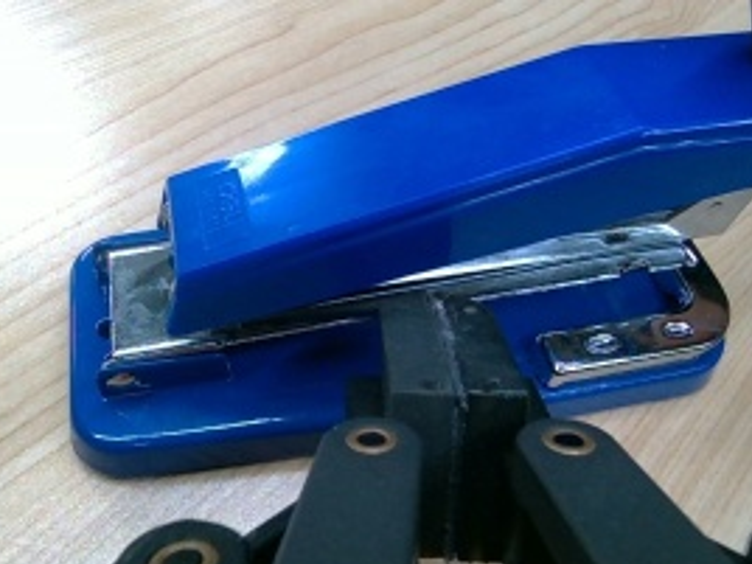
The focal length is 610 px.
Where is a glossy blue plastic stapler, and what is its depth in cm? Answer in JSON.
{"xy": [520, 192], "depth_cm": 9.0}
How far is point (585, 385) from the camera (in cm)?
11.9
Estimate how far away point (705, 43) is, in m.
0.10
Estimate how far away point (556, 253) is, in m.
0.12
